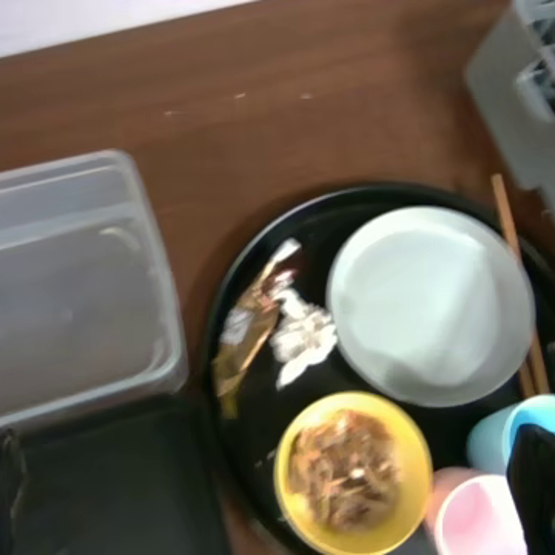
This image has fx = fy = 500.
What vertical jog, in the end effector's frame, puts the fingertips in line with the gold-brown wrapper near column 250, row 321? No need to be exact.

You'd move 16 centimeters down.

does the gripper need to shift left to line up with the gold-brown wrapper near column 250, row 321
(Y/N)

Y.

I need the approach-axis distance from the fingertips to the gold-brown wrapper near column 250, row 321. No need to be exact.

Roughly 31 centimeters ahead of the tips.

